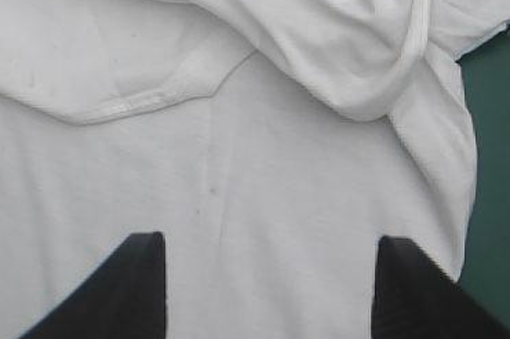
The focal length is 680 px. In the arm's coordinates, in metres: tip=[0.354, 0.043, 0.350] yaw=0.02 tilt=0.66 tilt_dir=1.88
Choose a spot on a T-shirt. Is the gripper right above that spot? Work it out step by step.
T-shirt: at (84, 53)
Going straight down, the gripper lands at: (365, 292)
Error right in the picture ≈ -0.176 m
Error up in the picture ≈ 0.147 m
Picture right, in the arm's axes = (cos(yaw), sin(yaw)) = (cos(0.02), sin(0.02)) = (1.000, 0.020)
Picture up, in the arm's axes = (-sin(yaw), cos(yaw)) = (-0.020, 1.000)
Move = error right × picture right + error up × picture up = -0.176 × (1.000, 0.020) + 0.147 × (-0.020, 1.000) = (-0.179, 0.143) m
Target = tip + move = (0.354, 0.043) + (-0.179, 0.143) = (0.175, 0.186) m
Distance to move = √((-0.179)² + 0.143²) = 0.229 m
Lined up (within 0.02 m)? 0.229 ≥ 0.02, so no
